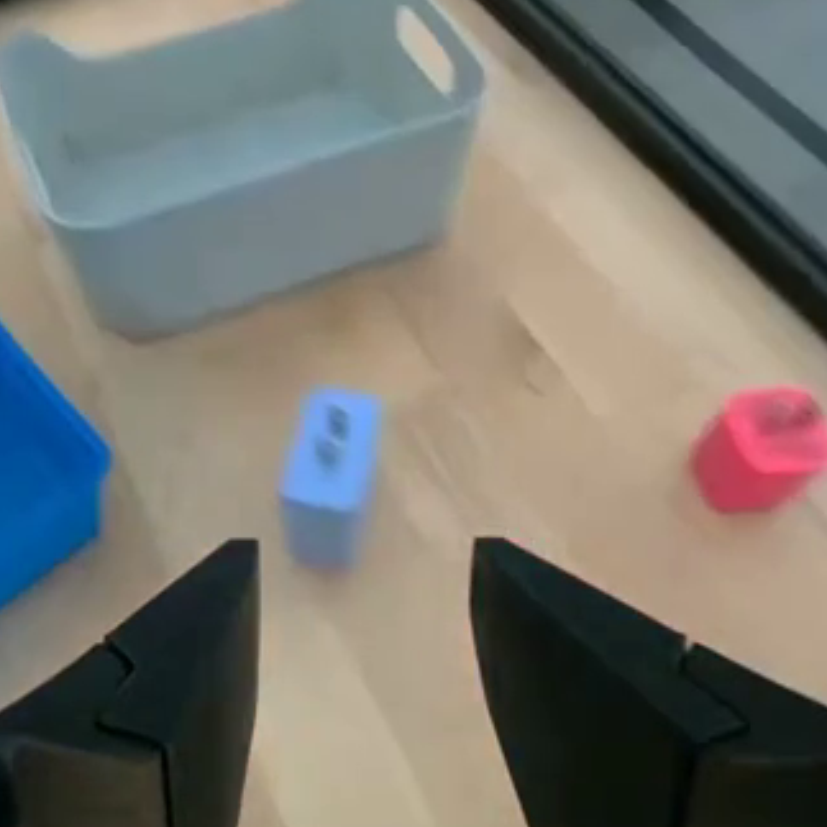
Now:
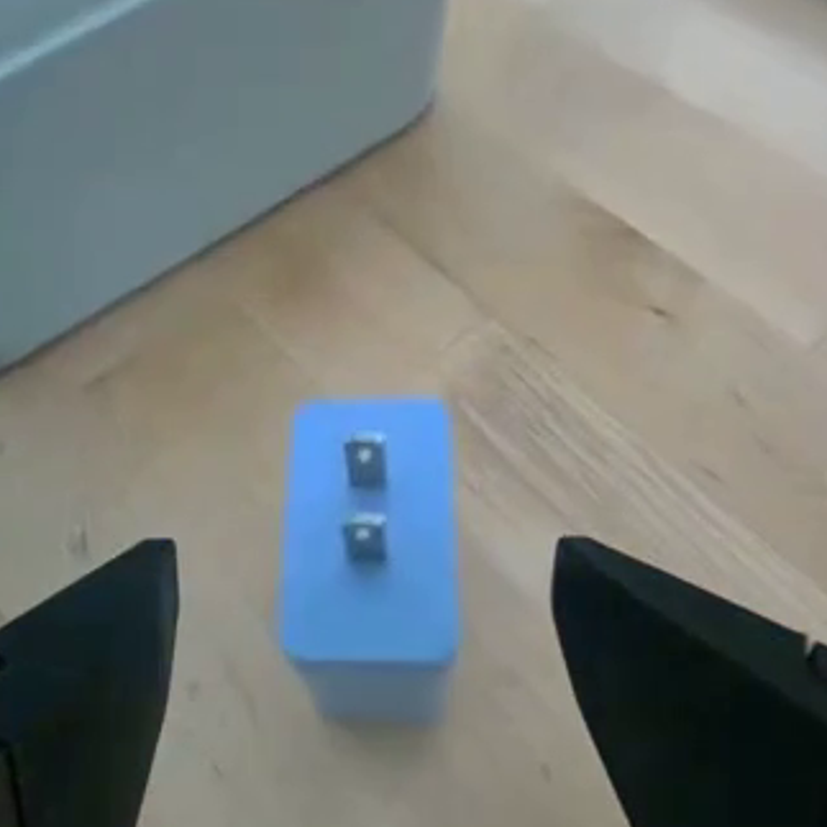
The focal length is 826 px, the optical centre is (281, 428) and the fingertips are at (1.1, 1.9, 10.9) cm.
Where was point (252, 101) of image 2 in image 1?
[330, 223]
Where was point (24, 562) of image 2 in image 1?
[148, 449]
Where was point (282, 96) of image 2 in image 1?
[347, 222]
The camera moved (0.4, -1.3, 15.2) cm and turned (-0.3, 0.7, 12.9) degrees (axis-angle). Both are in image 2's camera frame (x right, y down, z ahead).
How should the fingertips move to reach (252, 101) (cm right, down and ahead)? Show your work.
Match in image 1: (330, 223)
Lens distortion: small
Corrected for the turn = (330, 223) rotated by (0.3, -0.7, -12.9) degrees = (273, 214)
Disparity in y = 214 − 101 = 113 px
Pixels from centre = 214 − 428 = -214 px
Depth = (focal length × move down − pixels from centre × move ahead) / disparity = (826 × (-1.3) − (-214) × 15.2) / 113 = (-1073.8 − (-3252.8)) / 113 = 2179 / 113 = 19.3 cm
Right of the camera = (x − centre x) × depth / focal length = (252 − 281) × 19.3 / 826 = -0.7 cm
Down from the camera = (y − centre y) × depth / focal length = (101 − 428) × 19.3 / 826 = -7.6 cm
From the fingertips = (right, down, depth) − fingertips = (-0.7, -7.6, 19.3) − (1.1, 1.9, 10.9) = (-1.8, -9.5, 8.4) cm
If I closed now, would that point be between the fingertips? no
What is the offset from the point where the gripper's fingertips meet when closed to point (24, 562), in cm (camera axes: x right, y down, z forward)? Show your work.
Match in image 1: (148, 449)
Lens distortion: small
Corrected for the turn = (148, 449) rotated by (0.3, -0.7, -12.9) degrees = (145, 475)
Disparity in x = 145 − 24 = 121 px
Pixels from centre = 145 − 281 = -136 px
Depth = (focal length × move right − pixels from centre × move ahead) / disparity = (826 × 0.4 − (-136) × 15.2) / 121 = (330.4 − (-2067.2)) / 121 = 2397.6 / 121 = 19.8 cm
Right of the camera = (x − centre x) × depth / focal length = (24 − 281) × 19.8 / 826 = -6.2 cm
Down from the camera = (y − centre y) × depth / focal length = (562 − 428) × 19.8 / 826 = 3.2 cm
From the fingertips = (right, down, depth) − fingertips = (-6.2, 3.2, 19.8) − (1.1, 1.9, 10.9) = (-7.3, 1.3, 8.9) cm
If I closed now, would that point be between the fingertips? no
